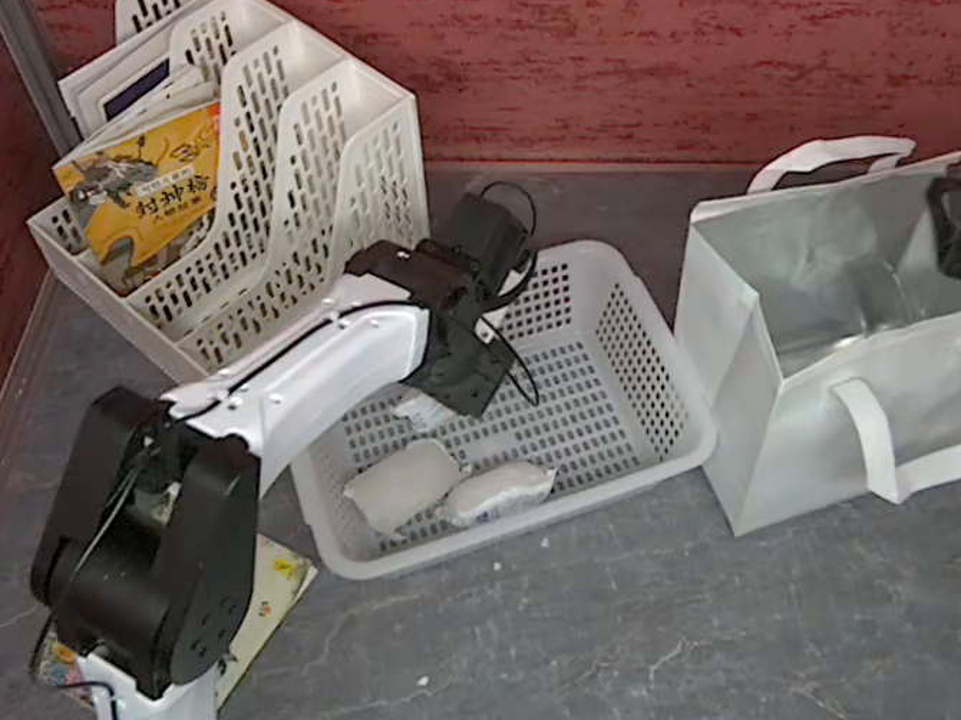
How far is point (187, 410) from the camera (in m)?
0.527
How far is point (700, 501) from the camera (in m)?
0.962
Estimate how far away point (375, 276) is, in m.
0.665
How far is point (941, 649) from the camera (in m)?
0.879
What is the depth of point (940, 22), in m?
1.113
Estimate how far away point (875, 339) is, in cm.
78.6
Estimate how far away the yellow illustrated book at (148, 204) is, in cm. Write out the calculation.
Physical size ≈ 14.2 cm
Opposite edges: (75, 234), (220, 175)
Size in pixels = √((220 - 75)² + (234 - 175)²) = 157 px
Focal length ≈ 1040 px
Depth = focal length · physical size / size in pixels = 1040 · 14.2 / 157 = 94.1 cm
